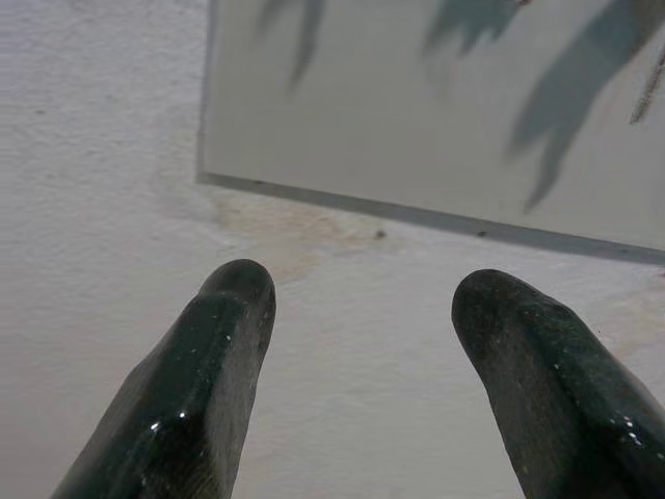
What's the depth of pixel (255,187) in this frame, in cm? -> I'd say 21.5 centimeters.
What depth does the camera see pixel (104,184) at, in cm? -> Depth: 21.1 centimeters.
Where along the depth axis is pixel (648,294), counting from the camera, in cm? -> The camera is 26.6 centimeters from pixel (648,294).
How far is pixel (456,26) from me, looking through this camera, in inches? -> Close to 7.0 inches.
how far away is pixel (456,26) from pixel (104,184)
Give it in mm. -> About 181 millimeters.
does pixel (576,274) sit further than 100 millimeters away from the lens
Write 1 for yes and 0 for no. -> 1
